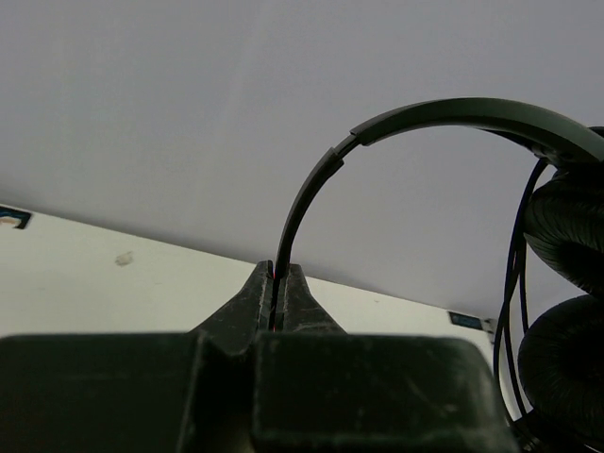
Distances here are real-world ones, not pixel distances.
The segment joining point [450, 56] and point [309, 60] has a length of 6 in.
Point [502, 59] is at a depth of 17 in.
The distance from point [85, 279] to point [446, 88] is 23 in.
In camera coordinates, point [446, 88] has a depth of 18 in.
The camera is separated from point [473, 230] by 26 in.
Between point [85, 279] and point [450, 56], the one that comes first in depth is point [450, 56].
